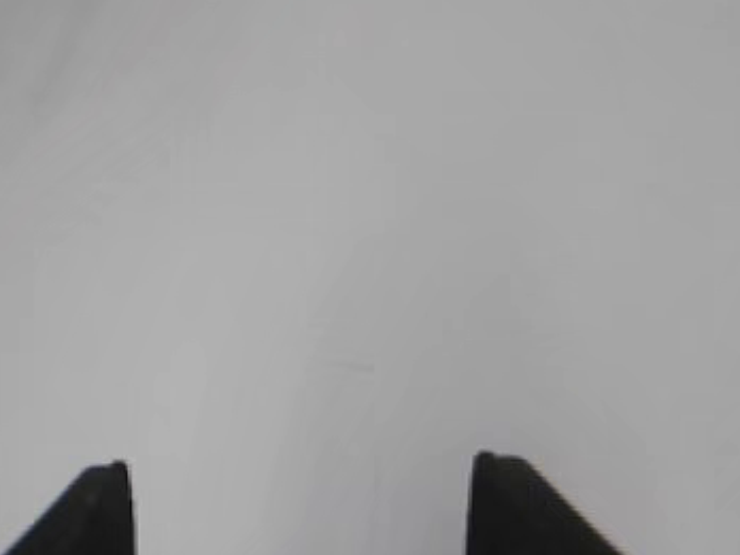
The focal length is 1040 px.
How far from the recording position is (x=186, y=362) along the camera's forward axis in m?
0.384

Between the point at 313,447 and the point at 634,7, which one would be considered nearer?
the point at 313,447

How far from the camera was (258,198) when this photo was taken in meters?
0.434

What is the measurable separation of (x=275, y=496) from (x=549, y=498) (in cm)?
25.8

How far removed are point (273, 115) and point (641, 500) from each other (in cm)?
22.4

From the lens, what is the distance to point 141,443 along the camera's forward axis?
362 millimetres

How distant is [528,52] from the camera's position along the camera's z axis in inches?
19.76

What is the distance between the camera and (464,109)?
476 mm

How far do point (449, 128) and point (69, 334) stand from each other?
191 mm

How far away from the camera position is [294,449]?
1.201 feet

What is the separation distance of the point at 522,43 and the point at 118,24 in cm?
19.1

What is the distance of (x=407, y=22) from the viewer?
50.8 cm

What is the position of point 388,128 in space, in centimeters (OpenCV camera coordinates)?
(0.8, -6.6, 46.5)

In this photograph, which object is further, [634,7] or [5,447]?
[634,7]

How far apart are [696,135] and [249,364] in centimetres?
23.1

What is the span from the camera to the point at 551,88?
1.605 ft

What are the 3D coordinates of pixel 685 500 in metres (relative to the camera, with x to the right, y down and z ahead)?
(0.110, 0.078, 0.369)

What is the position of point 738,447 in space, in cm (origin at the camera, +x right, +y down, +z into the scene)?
(13.2, 6.1, 38.4)

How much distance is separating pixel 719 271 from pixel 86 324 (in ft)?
0.829

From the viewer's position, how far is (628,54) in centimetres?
50.7
